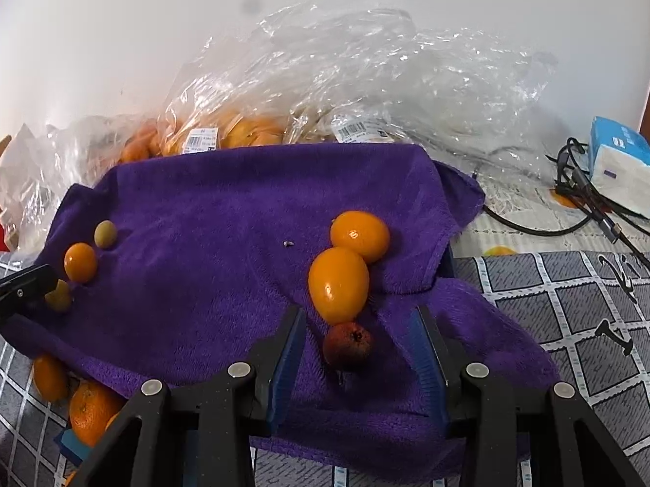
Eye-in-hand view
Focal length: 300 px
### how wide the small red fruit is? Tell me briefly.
A gripper closing on the small red fruit needs an opening of about 2 cm.

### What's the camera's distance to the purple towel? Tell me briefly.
Looking through the camera, the purple towel is about 23 cm away.

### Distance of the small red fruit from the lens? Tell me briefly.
The depth of the small red fruit is 13 cm.

